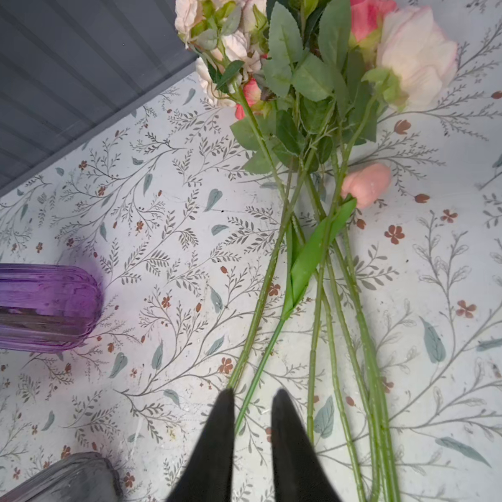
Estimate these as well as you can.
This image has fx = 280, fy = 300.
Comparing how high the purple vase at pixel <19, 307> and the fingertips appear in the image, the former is higher.
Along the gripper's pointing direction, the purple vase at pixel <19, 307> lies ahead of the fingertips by 18.1 cm.
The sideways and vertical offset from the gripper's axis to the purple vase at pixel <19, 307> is 24.7 cm to the left and 10.4 cm down.
